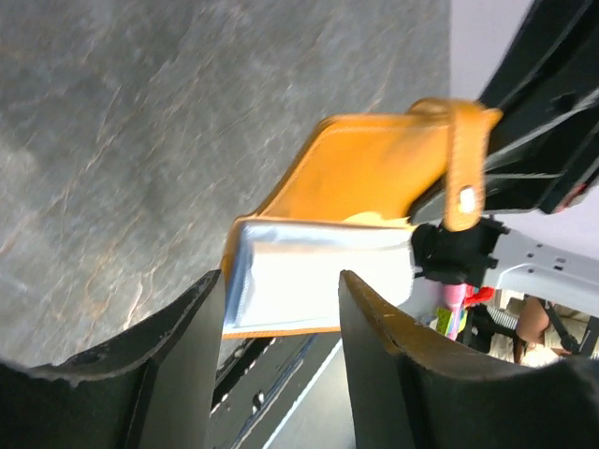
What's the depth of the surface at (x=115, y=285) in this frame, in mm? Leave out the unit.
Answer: 265
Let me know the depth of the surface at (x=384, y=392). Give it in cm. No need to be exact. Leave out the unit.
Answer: 8
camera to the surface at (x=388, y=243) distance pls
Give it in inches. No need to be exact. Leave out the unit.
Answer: 8
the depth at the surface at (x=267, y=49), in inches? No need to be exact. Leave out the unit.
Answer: 13
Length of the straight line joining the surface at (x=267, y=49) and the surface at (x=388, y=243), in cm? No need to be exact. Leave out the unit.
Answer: 21
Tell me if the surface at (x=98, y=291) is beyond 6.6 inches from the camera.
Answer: Yep
